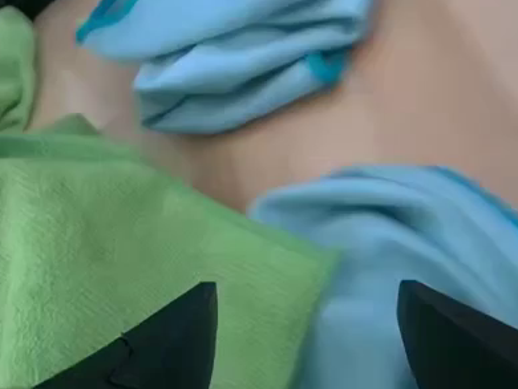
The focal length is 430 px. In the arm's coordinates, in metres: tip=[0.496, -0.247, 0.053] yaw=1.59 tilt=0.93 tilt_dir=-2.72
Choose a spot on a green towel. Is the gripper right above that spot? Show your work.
Green towel: pixel (16, 266)
Going straight down, the gripper lands at: (351, 330)
Gap right in the image ≈ -0.096 m
Gap up in the image ≈ 0.021 m
Image right, in the arm's axes = (cos(yaw), sin(yaw)) = (cos(1.59), sin(1.59)) = (-0.019, 1.000)
Image up, in the arm's axes = (-sin(yaw), cos(yaw)) = (-1.000, -0.019)
Move = gap right · image right + gap up · image up = -0.096 · (-0.019, 1.000) + 0.021 · (-1.000, -0.019) = (-0.019, -0.096) m
Goal = tip + move = (0.496, -0.247) + (-0.019, -0.096) = (0.477, -0.343) m
Length of the move = √((-0.019)² + (-0.096)²) = 0.098 m
Lined up (within 0.02 m)? 0.098 ≥ 0.02, so no
